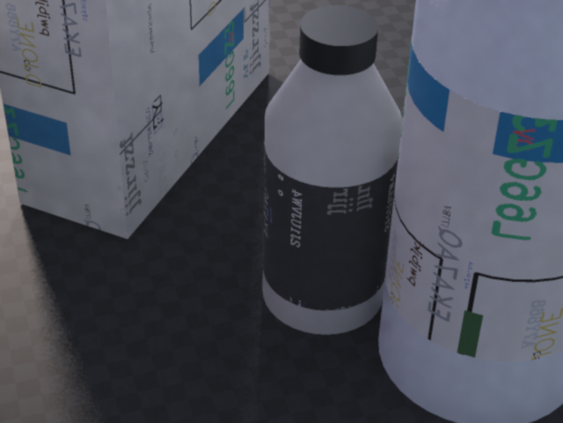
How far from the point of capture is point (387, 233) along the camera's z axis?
18.87 inches

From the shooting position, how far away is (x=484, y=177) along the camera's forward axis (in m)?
0.380

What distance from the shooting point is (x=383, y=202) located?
1.508ft

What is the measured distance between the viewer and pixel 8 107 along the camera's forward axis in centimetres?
52.1

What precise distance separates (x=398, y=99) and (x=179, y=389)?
24.5 cm

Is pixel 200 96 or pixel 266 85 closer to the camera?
pixel 200 96

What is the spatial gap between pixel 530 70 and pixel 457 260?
87 millimetres

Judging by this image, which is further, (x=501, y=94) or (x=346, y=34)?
(x=346, y=34)

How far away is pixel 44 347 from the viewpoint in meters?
0.487

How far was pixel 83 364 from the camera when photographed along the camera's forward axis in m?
0.480

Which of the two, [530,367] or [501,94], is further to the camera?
[530,367]

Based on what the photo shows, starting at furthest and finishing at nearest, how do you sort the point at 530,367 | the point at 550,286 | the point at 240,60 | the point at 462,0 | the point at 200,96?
the point at 240,60 → the point at 200,96 → the point at 530,367 → the point at 550,286 → the point at 462,0

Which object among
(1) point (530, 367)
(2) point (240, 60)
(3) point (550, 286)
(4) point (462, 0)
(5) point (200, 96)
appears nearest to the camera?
(4) point (462, 0)

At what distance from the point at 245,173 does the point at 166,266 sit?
81 millimetres

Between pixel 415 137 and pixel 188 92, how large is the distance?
0.189 metres

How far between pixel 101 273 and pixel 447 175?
20.0cm

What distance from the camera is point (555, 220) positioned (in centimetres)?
38.6

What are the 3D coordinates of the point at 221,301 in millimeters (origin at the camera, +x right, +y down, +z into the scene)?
(-28, 41, 511)

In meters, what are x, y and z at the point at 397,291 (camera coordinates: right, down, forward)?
(0.047, 0.032, 0.448)

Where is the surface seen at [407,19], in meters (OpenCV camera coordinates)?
(0.080, -0.121, 0.707)

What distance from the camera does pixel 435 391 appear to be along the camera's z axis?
1.493ft

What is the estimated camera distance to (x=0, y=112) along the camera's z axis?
0.621 metres

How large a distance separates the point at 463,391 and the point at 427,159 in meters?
0.107
